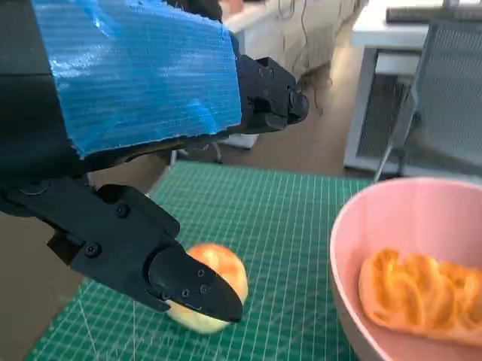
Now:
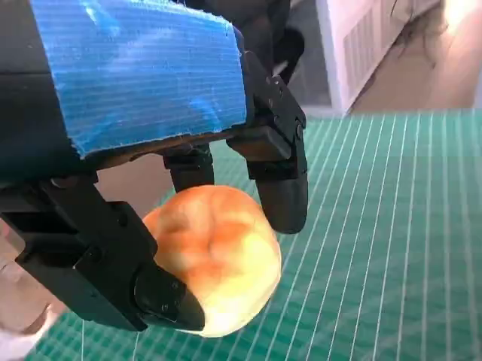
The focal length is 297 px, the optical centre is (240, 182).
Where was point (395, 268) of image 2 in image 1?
[292, 269]
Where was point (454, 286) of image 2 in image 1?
[319, 277]
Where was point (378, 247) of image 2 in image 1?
[283, 257]
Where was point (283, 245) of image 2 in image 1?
hidden
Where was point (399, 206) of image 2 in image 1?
[295, 233]
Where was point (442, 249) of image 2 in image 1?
[315, 258]
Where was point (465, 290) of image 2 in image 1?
[323, 278]
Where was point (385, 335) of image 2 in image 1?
[286, 302]
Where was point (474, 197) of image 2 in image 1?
hidden
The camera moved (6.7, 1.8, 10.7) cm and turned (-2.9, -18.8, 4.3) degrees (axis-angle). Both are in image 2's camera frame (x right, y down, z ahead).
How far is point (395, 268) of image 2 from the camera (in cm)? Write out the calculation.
Same point in image 1: (292, 269)
Lens distortion: small
With the camera's turn undone = (292, 269) rotated by (2.9, 18.8, -4.3) degrees = (408, 254)
Parallax in y = 254 - 268 = -14 px
Pixels from centre = 254 - 182 = 72 px
Depth = (focal length × move down - pixels from centre × move ahead) / parallax = (297 × 1.8 - 72 × 10.7) / (-14) = (534.6 - 770.4) / (-14) = -235.8 / (-14) = 16.8 cm
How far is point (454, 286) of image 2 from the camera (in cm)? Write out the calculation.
Same point in image 1: (319, 277)
Lens distortion: small
With the camera's turn undone = (319, 277) rotated by (2.9, 18.8, -4.3) degrees = (444, 264)
Parallax in y = 264 - 286 = -22 px
Pixels from centre = 264 - 182 = 82 px
Depth = (focal length × move down - pixels from centre × move ahead) / parallax = (297 × 1.8 - 82 × 10.7) / (-22) = (534.6 - 877.4) / (-22) = -342.8 / (-22) = 15.6 cm
